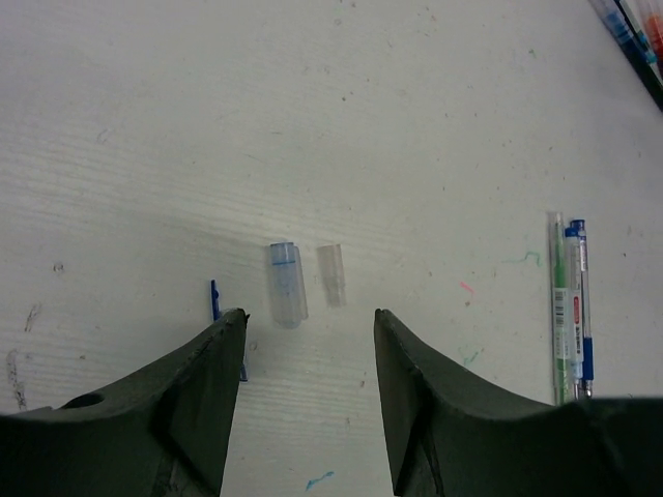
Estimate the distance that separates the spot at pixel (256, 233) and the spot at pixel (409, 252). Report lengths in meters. Somewhere around 0.090 m.
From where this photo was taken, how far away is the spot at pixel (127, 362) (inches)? Close to 7.1 in.
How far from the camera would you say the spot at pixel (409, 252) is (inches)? Roughly 9.4 in.
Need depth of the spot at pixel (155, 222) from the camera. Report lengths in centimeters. Approximately 18.8 cm.
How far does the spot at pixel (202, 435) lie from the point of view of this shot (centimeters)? About 9.4 cm from the camera.
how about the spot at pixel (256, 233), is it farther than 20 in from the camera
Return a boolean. false
